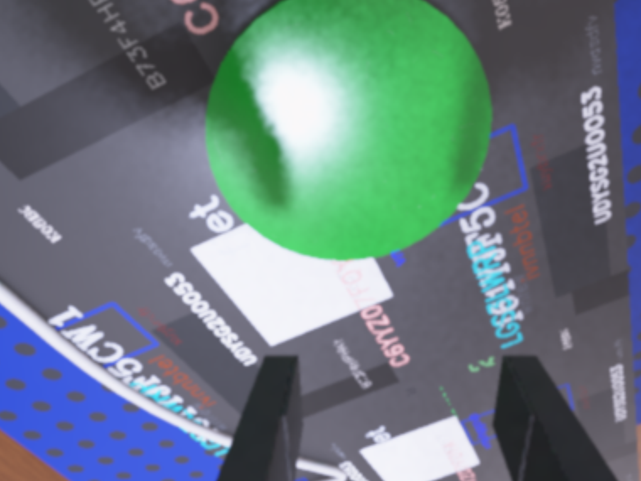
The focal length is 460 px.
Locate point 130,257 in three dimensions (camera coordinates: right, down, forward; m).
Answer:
(-0.066, 0.006, 0.169)

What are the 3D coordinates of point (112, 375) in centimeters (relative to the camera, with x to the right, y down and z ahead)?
(-8.7, 5.7, 20.0)

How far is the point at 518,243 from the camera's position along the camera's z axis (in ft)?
0.58

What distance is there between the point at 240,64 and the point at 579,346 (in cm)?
19.9

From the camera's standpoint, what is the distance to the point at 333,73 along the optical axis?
0.438 ft

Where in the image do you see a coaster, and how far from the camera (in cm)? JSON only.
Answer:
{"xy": [348, 122], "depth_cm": 14.2}

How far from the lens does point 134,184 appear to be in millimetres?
154

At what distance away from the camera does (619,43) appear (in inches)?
5.40

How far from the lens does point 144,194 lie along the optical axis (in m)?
0.16

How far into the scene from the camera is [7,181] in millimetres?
151

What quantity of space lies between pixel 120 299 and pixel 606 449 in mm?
297

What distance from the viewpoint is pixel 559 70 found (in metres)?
0.14

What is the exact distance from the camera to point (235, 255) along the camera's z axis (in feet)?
0.56
